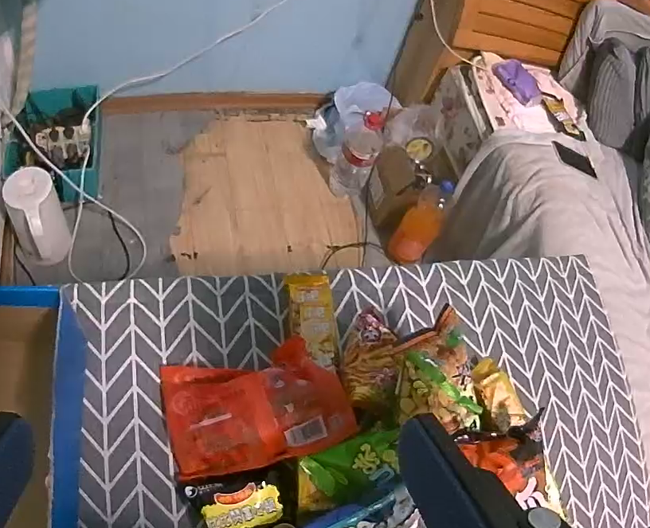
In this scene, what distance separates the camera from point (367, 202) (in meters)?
1.435

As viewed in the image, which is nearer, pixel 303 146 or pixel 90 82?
pixel 90 82

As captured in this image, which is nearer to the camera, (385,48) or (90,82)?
(90,82)

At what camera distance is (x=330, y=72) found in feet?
4.886

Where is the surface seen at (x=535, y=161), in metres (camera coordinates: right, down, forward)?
(0.515, -0.242, 1.082)

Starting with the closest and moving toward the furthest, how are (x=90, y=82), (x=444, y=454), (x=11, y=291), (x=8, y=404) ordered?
(x=444, y=454), (x=11, y=291), (x=8, y=404), (x=90, y=82)

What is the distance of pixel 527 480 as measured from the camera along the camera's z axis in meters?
0.365

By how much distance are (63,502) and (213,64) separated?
133.2cm

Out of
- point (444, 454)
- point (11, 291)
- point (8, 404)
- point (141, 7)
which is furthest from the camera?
point (141, 7)

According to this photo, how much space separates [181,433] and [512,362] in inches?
13.98

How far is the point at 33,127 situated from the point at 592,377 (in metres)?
1.426

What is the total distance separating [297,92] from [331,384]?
1325mm

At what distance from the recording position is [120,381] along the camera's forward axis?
38.8cm

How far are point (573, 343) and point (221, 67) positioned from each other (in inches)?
48.55

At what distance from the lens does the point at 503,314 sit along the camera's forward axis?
533 millimetres

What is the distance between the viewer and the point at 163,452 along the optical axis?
1.209ft

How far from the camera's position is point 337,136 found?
1467 mm

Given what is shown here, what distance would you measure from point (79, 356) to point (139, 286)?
97mm

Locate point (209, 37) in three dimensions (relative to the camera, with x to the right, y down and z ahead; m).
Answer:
(-0.301, -0.650, 1.259)

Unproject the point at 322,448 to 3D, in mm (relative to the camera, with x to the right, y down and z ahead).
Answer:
(2, 148, 377)

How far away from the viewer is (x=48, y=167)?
1.118 metres

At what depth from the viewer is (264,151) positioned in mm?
1465

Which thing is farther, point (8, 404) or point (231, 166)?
point (231, 166)
